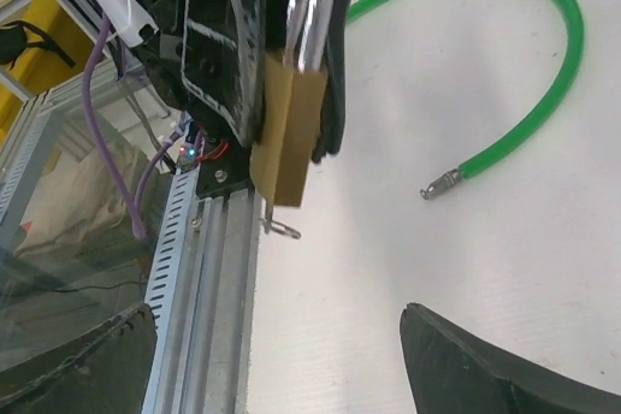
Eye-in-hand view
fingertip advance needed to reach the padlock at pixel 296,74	3.4 cm
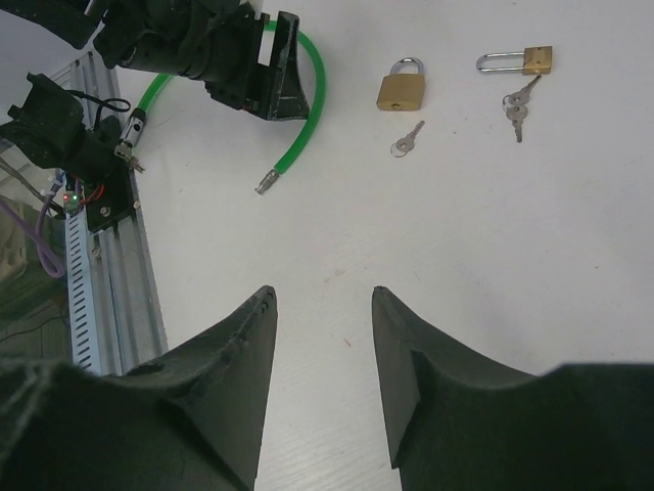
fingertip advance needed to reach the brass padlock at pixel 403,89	33.5 cm
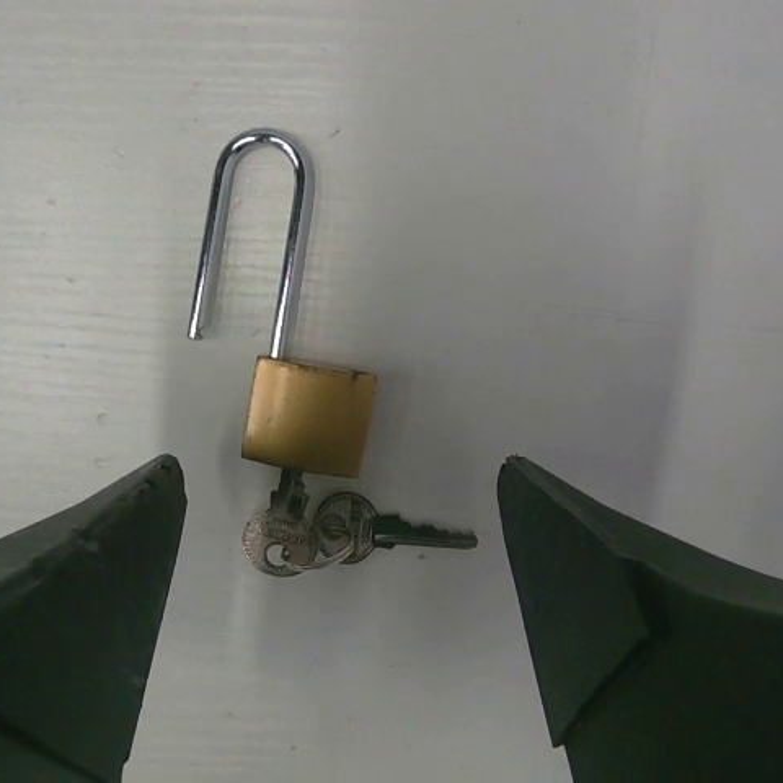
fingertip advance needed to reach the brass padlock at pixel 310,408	1.4 cm
